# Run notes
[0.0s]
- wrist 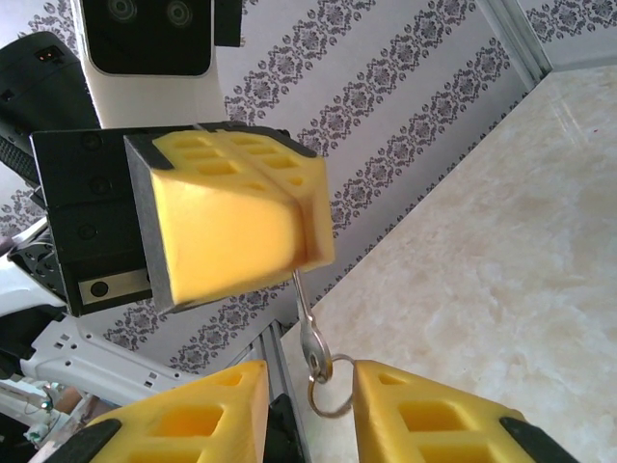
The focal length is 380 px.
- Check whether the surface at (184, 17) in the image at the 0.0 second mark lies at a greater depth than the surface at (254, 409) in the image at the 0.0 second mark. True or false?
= True
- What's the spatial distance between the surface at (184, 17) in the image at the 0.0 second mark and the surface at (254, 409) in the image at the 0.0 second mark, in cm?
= 13
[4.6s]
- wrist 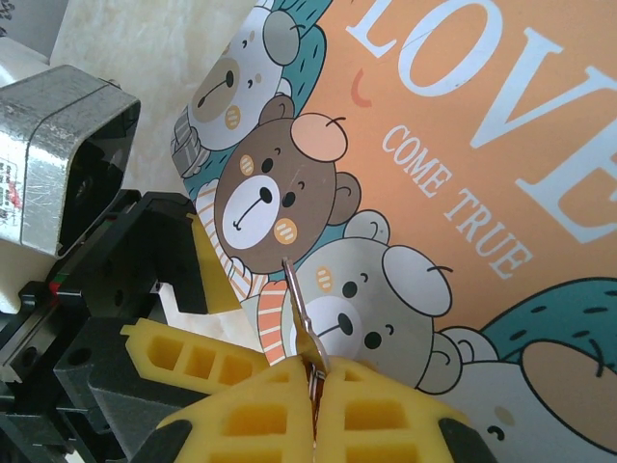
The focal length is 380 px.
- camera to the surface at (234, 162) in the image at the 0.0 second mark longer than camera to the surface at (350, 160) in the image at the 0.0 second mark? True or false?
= False
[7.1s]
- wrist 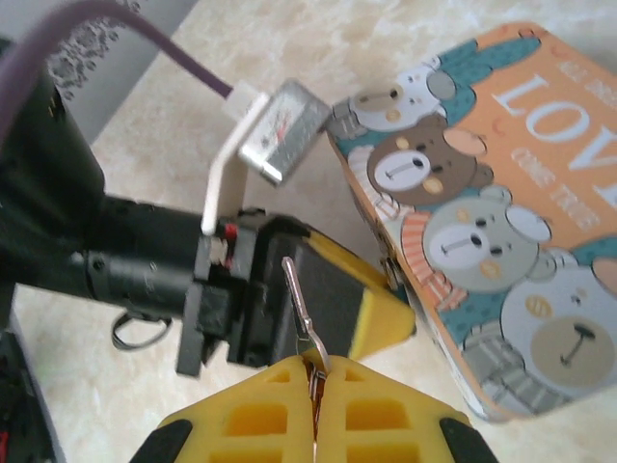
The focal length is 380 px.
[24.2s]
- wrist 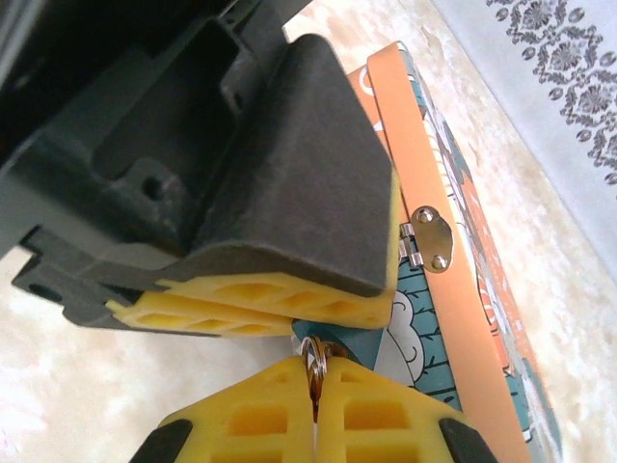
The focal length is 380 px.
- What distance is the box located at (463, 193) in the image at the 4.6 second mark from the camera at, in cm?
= 8
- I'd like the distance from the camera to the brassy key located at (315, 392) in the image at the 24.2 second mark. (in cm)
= 7
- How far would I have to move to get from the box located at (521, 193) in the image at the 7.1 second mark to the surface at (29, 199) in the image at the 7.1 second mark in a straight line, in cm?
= 19
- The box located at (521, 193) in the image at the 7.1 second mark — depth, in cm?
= 16
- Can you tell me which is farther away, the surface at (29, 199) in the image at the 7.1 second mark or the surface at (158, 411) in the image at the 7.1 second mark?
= surface at (158, 411) in the image at the 7.1 second mark
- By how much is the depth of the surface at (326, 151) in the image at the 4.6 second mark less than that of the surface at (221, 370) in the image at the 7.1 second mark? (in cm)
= 20
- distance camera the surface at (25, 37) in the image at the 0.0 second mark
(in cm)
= 18
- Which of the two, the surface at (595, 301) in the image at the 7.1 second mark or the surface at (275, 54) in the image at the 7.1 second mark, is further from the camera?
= surface at (275, 54) in the image at the 7.1 second mark
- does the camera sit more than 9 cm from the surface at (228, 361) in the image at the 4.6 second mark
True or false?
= True
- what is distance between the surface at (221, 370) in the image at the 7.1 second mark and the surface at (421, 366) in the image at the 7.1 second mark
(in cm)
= 16
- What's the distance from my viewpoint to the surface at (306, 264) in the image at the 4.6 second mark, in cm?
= 11
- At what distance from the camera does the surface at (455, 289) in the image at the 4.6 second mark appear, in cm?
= 8
